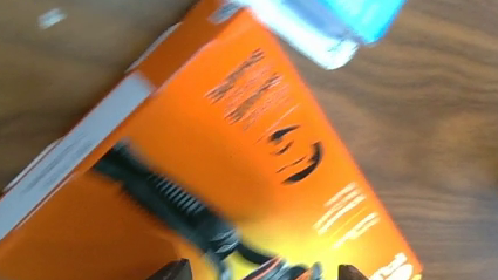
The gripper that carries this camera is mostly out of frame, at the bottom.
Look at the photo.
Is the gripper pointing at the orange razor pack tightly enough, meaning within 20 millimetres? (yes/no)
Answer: No
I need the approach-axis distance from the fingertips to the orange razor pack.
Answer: Around 15 millimetres
